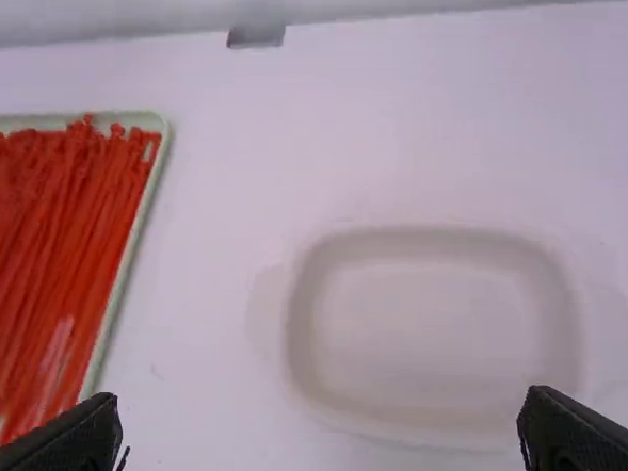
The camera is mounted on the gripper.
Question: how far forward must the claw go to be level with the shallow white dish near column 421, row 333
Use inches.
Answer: 7.0 inches.

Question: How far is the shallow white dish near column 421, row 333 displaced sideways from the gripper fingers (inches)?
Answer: Right 2.8 inches.

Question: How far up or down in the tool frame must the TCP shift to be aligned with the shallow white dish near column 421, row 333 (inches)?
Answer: Down 4.2 inches.

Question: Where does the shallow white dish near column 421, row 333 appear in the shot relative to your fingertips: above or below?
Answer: Above.

